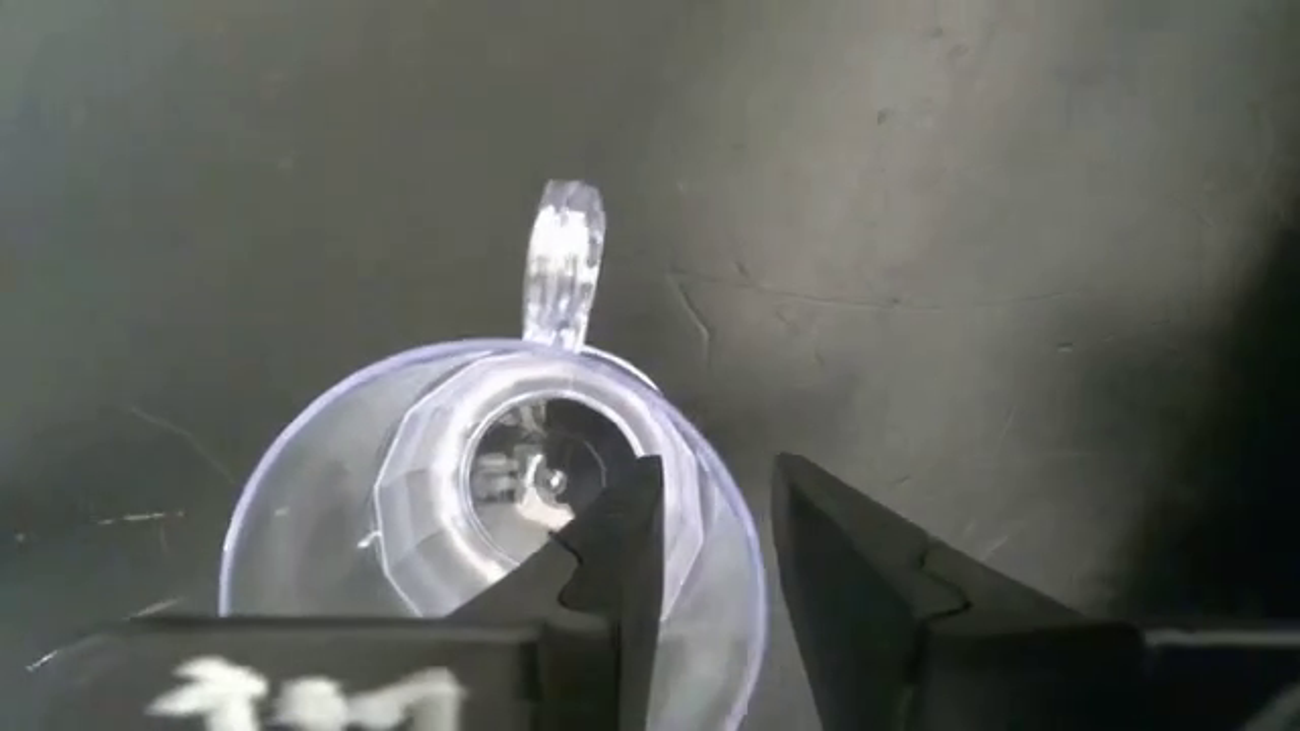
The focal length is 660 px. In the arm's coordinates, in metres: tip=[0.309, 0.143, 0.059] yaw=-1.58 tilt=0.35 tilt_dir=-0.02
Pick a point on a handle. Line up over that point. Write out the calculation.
Handle: pixel (563, 256)
Where the gripper would land: (693, 436)
Error right in the image ≈ -0.033 m
Error up in the image ≈ 0.047 m
Image right, in the arm's axes = (cos(yaw), sin(yaw)) = (cos(-1.58), sin(-1.58)) = (-0.009, -1.000)
Image up, in the arm's axes = (-sin(yaw), cos(yaw)) = (1.000, -0.009)
Move = error right × image right + error up × image up = -0.033 × (-0.009, -1.000) + 0.047 × (1.000, -0.009) = (0.047, 0.033) m
Target = tip + move = (0.309, 0.143) + (0.047, 0.033) = (0.356, 0.176) m
Length of the move = √(0.047² + 0.033²) = 0.057 m
Lined up before the move (within 0.02 m)? 0.057 ≥ 0.02, so no
